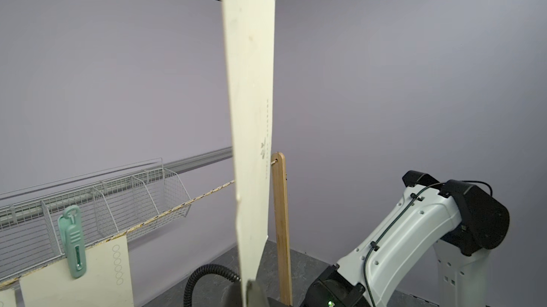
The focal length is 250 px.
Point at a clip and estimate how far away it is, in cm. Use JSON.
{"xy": [70, 220], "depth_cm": 24.4}
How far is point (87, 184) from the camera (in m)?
0.682
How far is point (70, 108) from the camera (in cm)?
64.6
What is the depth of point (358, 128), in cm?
81.4
